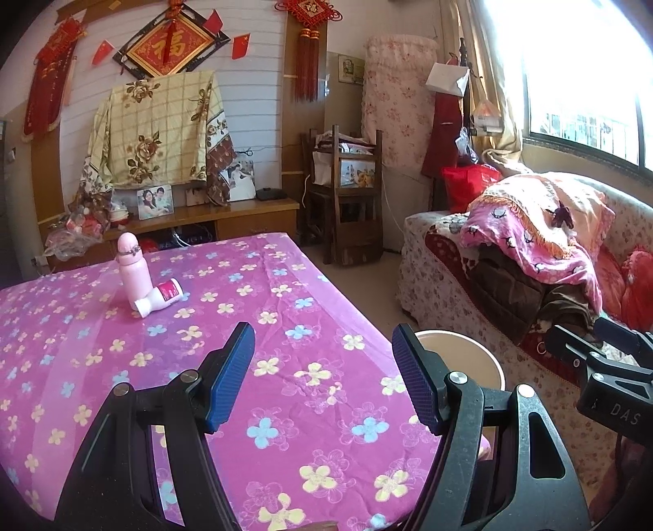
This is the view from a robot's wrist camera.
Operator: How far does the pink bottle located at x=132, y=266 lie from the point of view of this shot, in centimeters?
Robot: approximately 40.7 centimeters
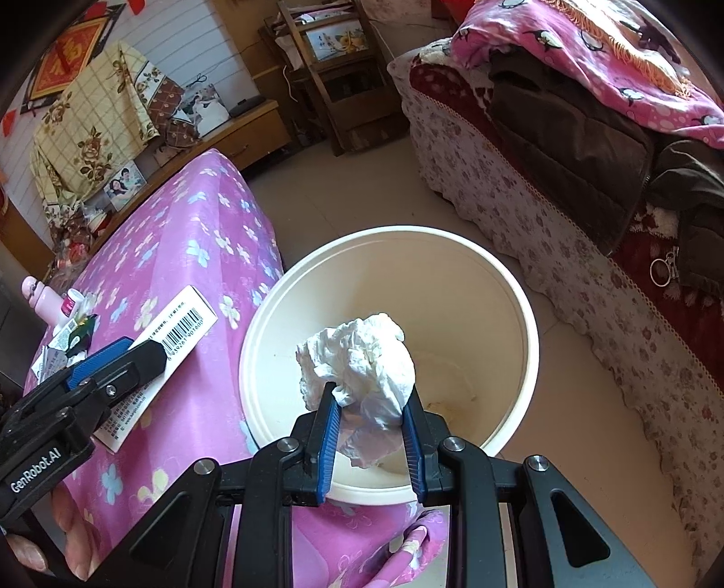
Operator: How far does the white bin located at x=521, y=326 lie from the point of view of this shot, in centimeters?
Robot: approximately 20.2 centimeters
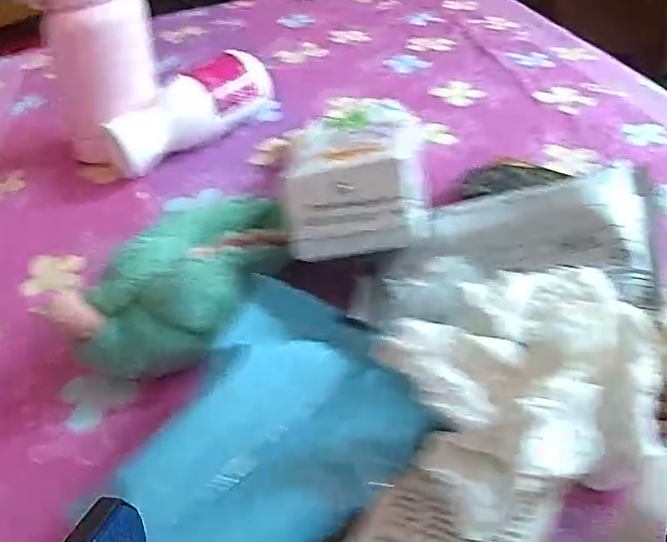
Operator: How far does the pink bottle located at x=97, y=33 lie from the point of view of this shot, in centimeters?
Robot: approximately 34.6 centimeters
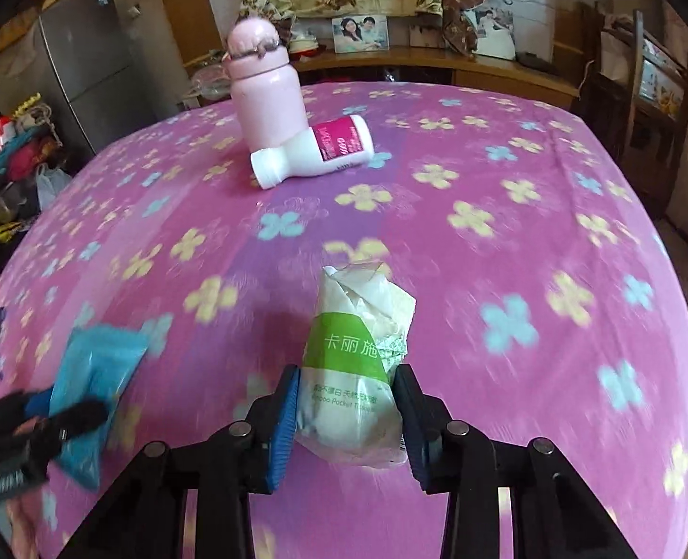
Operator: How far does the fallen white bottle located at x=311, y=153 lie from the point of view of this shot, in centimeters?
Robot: approximately 24.1 centimeters
